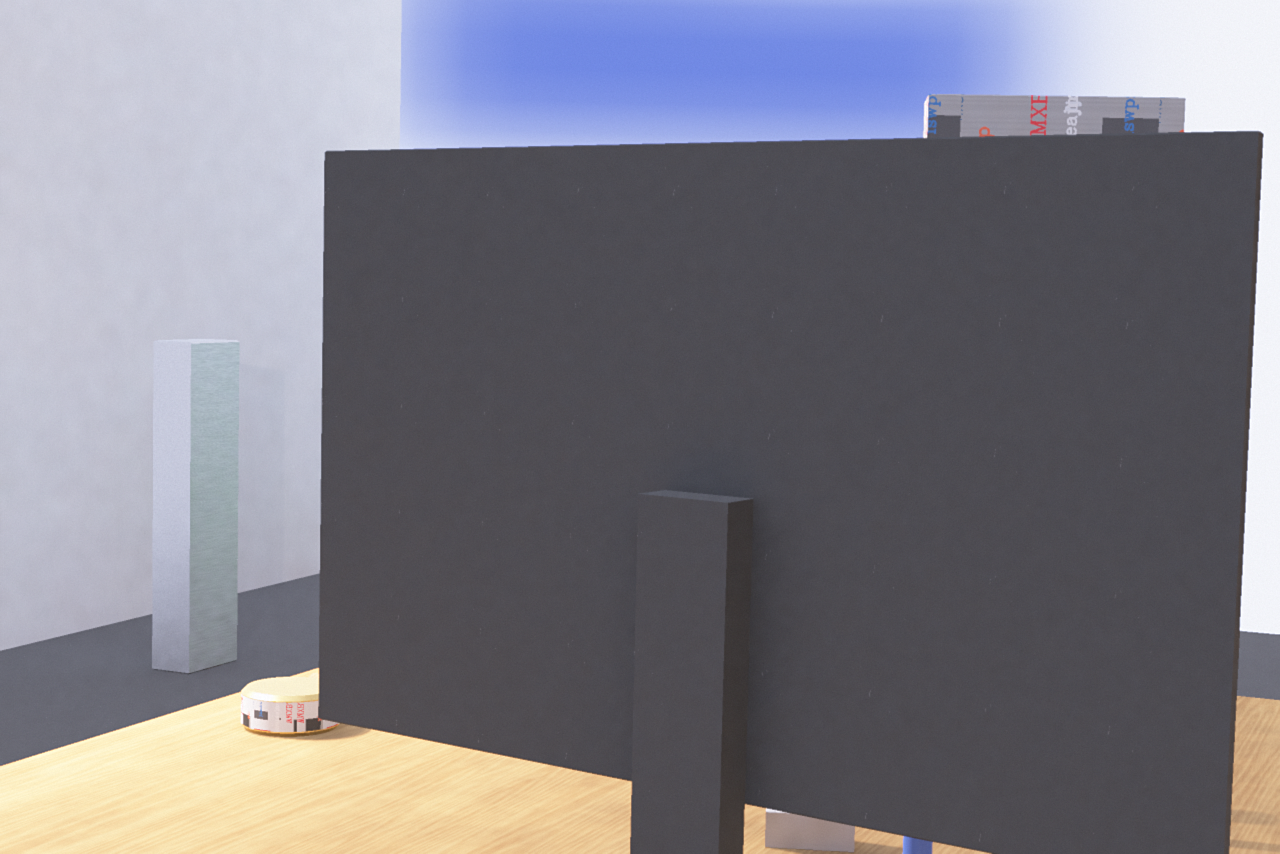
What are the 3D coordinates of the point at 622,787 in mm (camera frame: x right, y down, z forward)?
(-13, 278, 1505)

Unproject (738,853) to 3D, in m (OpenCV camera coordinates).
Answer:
(0.051, 0.223, 1.020)

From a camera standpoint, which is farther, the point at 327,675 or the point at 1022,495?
the point at 327,675

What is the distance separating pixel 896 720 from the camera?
971mm

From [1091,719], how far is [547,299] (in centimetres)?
37.3

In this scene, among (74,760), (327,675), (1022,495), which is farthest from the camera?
(74,760)

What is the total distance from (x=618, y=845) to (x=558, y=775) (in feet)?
0.628

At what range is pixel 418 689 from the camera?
1.148 metres

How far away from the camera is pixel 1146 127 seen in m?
1.271

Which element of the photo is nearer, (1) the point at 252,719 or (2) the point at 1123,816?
(2) the point at 1123,816

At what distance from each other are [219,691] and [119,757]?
10.111ft

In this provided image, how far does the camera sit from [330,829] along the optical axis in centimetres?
137.4

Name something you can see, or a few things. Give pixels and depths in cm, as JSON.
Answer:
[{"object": "block", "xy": [806, 833], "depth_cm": 135.1}]

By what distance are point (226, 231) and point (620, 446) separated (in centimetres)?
492.6

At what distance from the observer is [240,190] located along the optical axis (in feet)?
19.189

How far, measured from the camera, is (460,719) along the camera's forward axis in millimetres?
1131

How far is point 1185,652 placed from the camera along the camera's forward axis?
34.89 inches

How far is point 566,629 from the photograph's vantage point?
42.67 inches
